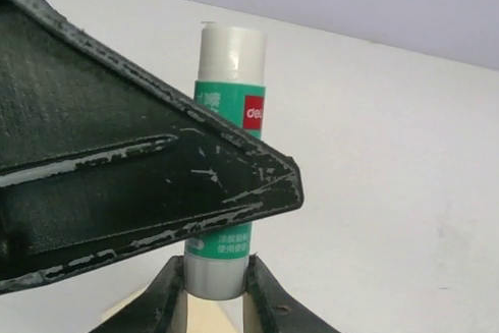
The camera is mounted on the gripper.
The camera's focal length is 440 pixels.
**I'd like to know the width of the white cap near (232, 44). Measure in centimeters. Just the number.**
1.6

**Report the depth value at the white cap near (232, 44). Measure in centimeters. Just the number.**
11.1

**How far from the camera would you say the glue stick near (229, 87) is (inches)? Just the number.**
4.4

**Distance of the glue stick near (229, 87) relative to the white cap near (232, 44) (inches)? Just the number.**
0.4

